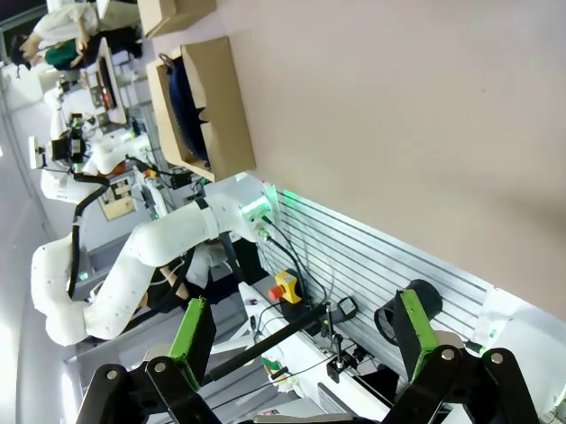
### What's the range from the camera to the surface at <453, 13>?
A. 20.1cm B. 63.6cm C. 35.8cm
A.

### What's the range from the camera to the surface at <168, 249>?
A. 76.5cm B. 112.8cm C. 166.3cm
A.

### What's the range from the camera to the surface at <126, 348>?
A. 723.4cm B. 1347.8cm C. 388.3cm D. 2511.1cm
C.

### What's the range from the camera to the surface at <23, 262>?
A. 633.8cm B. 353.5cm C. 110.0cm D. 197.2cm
B.

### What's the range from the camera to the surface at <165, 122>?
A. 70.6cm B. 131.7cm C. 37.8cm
A.

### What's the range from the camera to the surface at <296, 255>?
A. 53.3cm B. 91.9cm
B.

